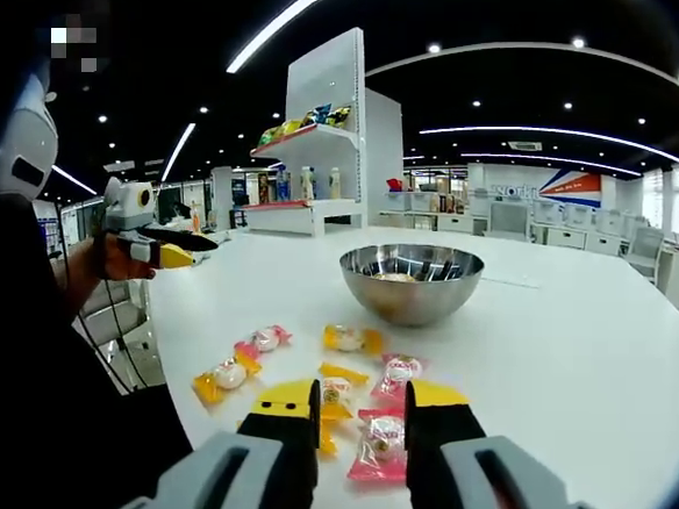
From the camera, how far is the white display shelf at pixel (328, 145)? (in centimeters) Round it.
128 cm

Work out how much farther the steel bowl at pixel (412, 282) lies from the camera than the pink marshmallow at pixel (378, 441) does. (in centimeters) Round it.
11 cm

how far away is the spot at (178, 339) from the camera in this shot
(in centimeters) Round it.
29 cm

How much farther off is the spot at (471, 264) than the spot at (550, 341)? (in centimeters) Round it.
10 cm

